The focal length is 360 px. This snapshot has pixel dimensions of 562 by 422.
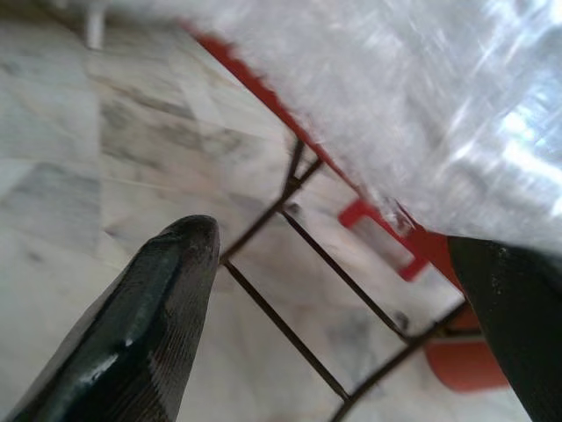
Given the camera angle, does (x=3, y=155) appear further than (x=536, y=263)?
Yes

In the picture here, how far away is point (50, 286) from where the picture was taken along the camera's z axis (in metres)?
0.764

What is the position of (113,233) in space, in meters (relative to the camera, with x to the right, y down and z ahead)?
(-0.403, 0.055, 0.850)

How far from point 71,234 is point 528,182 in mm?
921

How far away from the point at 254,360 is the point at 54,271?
0.484 m

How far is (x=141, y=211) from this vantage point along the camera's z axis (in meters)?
0.902

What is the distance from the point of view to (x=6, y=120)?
887mm

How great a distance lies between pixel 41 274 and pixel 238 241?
0.436 m

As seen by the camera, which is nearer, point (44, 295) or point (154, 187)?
point (44, 295)

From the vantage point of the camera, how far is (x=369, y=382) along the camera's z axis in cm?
65.5

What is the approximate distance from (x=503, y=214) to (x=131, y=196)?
947 millimetres

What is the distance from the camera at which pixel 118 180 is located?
925mm

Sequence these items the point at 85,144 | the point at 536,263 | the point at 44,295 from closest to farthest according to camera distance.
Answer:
the point at 536,263 → the point at 44,295 → the point at 85,144

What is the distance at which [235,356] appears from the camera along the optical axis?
0.814 meters

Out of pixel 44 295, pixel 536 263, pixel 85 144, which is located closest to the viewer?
pixel 536 263

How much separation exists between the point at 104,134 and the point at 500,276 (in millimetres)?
1090

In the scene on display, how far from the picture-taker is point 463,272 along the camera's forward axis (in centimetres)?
8.9

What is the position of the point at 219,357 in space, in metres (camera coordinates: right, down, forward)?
(-0.141, 0.330, 0.803)

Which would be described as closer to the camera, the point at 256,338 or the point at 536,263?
the point at 536,263

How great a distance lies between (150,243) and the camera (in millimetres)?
77

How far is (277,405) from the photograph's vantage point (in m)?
0.797

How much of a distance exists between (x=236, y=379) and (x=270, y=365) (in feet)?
0.278

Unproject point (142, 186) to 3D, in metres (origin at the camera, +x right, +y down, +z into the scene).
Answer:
(-0.371, -0.062, 0.945)
